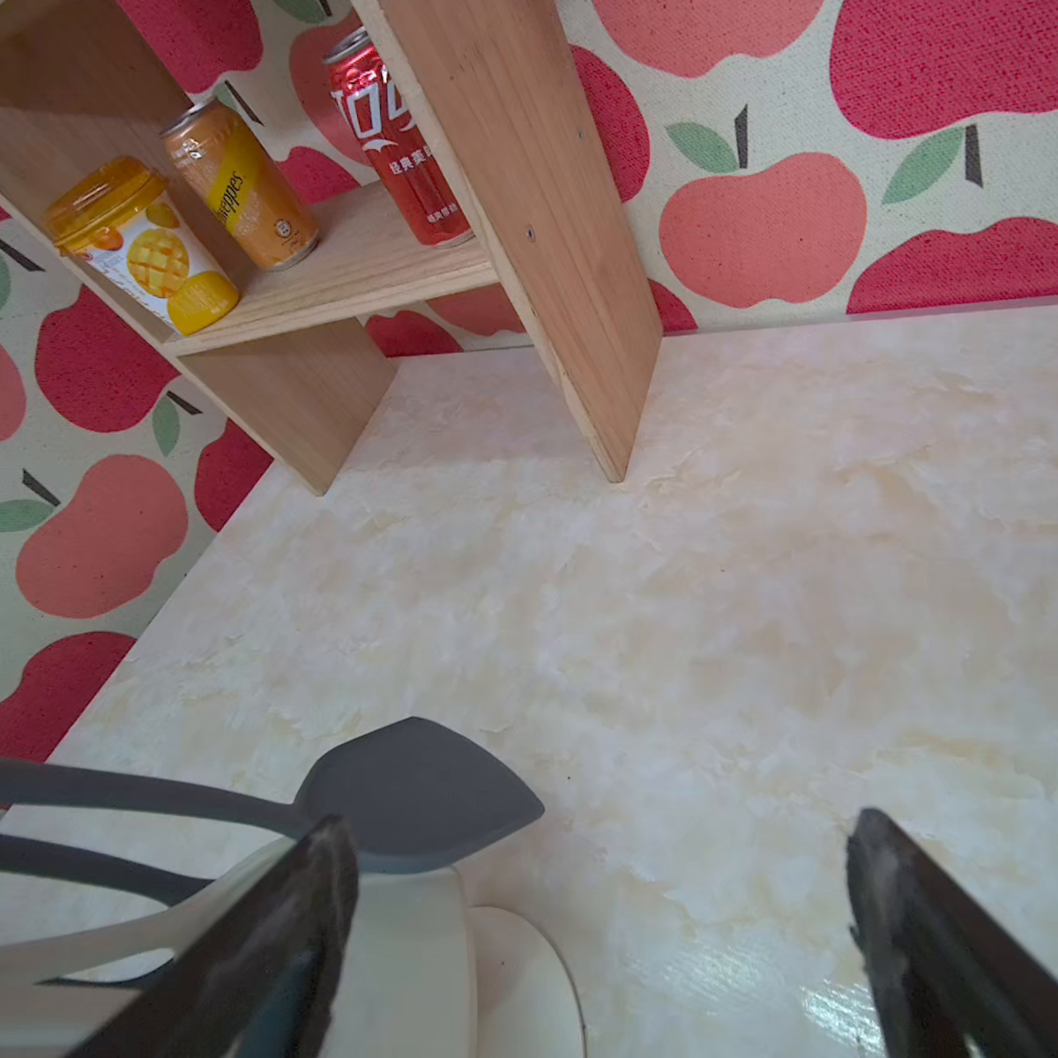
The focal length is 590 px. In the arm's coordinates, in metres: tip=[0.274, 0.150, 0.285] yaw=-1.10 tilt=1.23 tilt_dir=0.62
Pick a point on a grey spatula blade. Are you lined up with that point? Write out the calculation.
Grey spatula blade: at (428, 799)
Going straight down, the gripper lands at: (802, 1008)
Offset right in the picture ≈ -0.128 m
Offset up in the picture ≈ 0.059 m
Picture right, in the arm's axes = (cos(yaw), sin(yaw)) = (cos(-1.10), sin(-1.10)) = (0.454, -0.891)
Picture up, in the arm's axes = (-sin(yaw), cos(yaw)) = (0.891, 0.454)
Move = offset right * picture right + offset up * picture up = -0.128 * (0.454, -0.891) + 0.059 * (0.891, 0.454) = (-0.006, 0.141) m
New position = tip + move = (0.274, 0.150) + (-0.006, 0.141) = (0.268, 0.291) m
Distance to move = sqrt((-0.006)^2 + 0.141^2) = 0.141 m
Lined up (within 0.02 m)? 0.141 >= 0.02, so no
